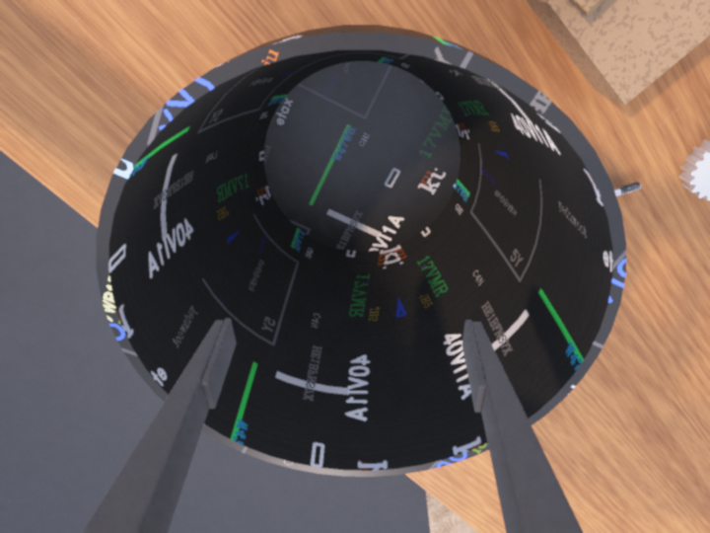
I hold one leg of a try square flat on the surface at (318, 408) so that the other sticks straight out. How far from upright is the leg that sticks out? roughly 86 deg
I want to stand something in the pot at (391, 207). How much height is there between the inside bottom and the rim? roughly 0.167 meters
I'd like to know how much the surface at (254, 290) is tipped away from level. roughly 79 deg
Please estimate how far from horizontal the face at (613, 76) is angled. roughly 0 deg
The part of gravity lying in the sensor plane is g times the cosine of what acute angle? roughly 59 deg
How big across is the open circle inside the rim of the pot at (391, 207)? roughly 0.189 meters
